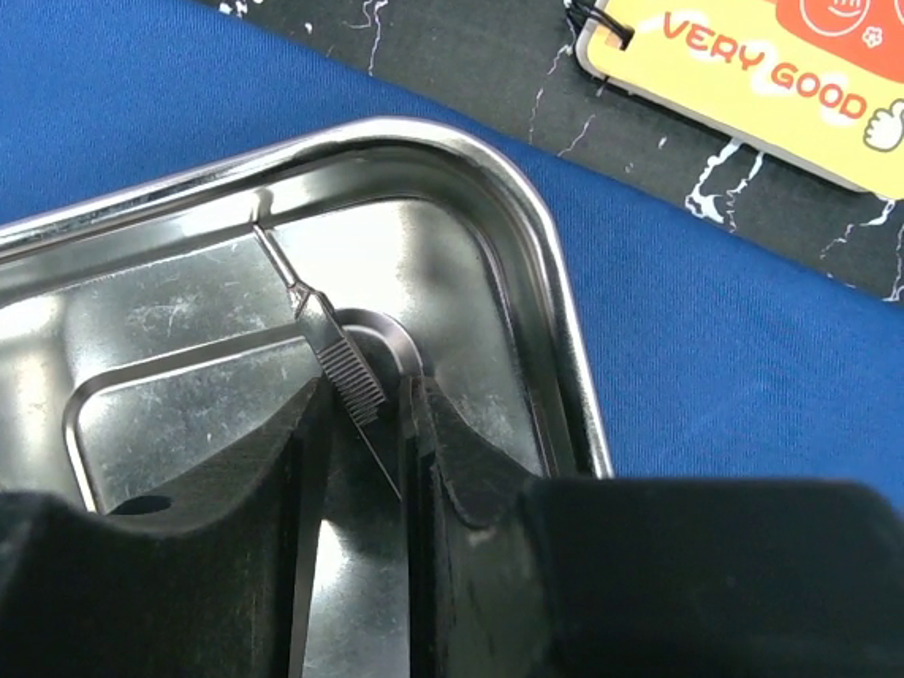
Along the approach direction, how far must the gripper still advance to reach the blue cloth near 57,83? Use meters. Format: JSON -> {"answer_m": 0.059}
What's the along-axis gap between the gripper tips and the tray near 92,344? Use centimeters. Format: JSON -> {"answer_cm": 1.3}
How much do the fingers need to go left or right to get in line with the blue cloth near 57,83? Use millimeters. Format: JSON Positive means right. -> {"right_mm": -74}
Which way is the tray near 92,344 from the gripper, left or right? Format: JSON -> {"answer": "left"}
